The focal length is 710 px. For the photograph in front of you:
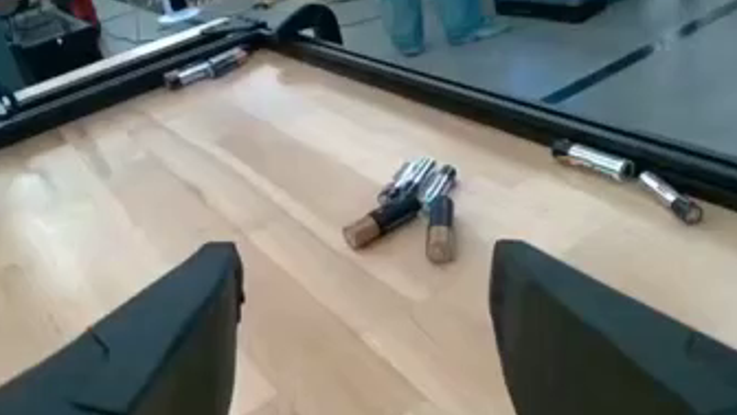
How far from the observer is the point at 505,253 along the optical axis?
0.107m

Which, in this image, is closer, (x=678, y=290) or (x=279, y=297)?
(x=678, y=290)

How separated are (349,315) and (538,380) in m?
0.273

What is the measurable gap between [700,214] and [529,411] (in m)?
0.318

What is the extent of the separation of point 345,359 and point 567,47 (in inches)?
115.81

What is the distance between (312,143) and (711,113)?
83.96 inches

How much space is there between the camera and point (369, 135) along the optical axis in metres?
0.537

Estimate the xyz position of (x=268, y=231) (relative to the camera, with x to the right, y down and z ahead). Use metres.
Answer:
(-0.063, 0.015, 0.443)

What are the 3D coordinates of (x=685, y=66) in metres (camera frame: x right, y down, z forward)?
(1.141, -0.513, 2.670)

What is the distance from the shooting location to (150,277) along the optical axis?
0.421 metres

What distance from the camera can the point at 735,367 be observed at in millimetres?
74

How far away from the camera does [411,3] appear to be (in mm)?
3238

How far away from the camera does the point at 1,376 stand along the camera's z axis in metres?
0.362

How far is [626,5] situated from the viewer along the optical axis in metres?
3.371

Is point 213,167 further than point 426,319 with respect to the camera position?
Yes

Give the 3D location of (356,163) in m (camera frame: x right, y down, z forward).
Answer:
(-0.010, -0.031, 0.502)

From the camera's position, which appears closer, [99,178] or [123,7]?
[99,178]

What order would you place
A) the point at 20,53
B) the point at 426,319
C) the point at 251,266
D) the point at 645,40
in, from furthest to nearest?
the point at 645,40
the point at 20,53
the point at 251,266
the point at 426,319

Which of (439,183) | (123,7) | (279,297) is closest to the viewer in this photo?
(279,297)

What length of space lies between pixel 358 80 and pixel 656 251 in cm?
34.4

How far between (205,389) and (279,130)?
1.645 ft

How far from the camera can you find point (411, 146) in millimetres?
511

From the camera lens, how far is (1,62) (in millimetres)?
2100
